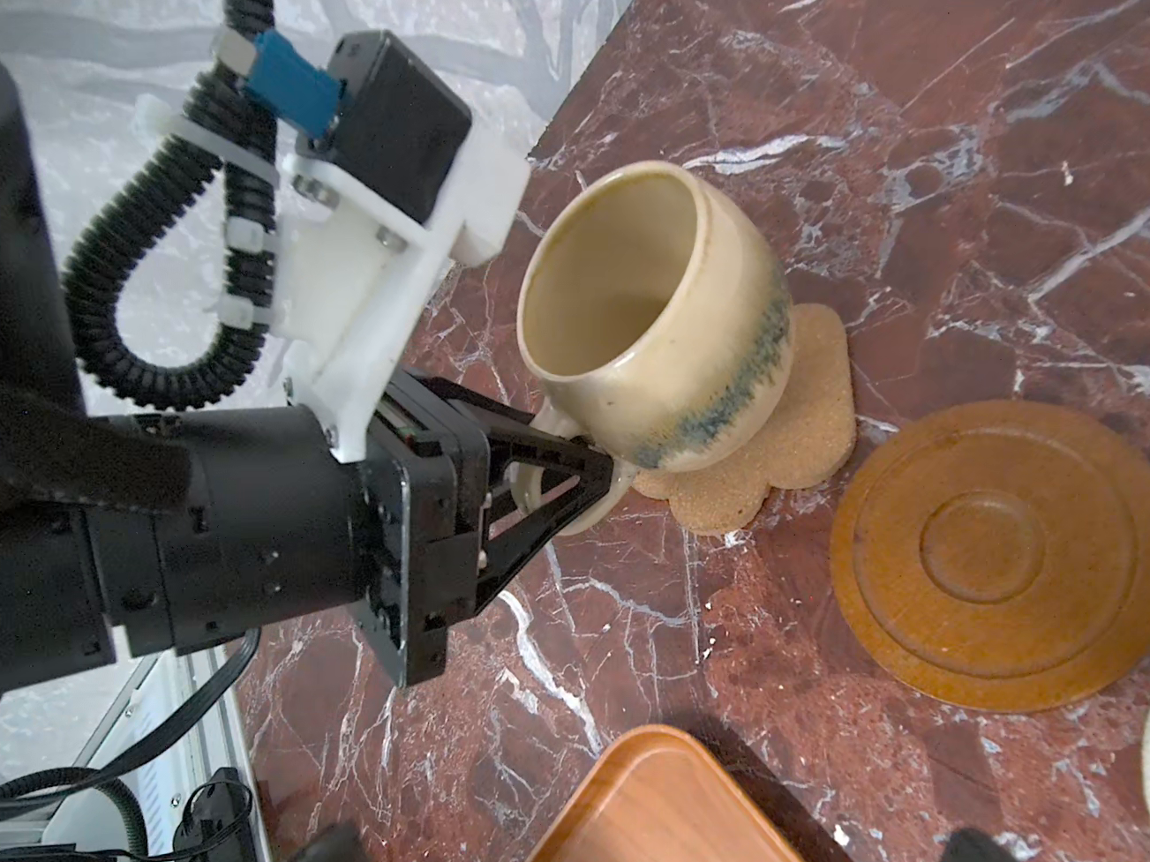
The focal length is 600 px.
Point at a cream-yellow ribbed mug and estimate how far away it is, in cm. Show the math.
Location: (696, 366)
Endpoints: (608, 174), (691, 470)
Size in pixels = sqrt((691 - 608)^2 + (470 - 174)^2) = 307 px
Physical size ≈ 10.8 cm
Depth = focal length * physical size / size in pixels = 600 * 10.8 / 307 = 21.1 cm
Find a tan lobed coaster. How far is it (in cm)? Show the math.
Location: (797, 451)
Endpoints: (686, 527), (848, 353)
Size in pixels = sqrt((848 - 686)^2 + (527 - 353)^2) = 238 px
Physical size ≈ 10.6 cm
Depth = focal length * physical size / size in pixels = 600 * 10.6 / 238 = 26.7 cm
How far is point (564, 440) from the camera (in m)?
0.212
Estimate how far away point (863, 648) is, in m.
0.238
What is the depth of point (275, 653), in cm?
47.0
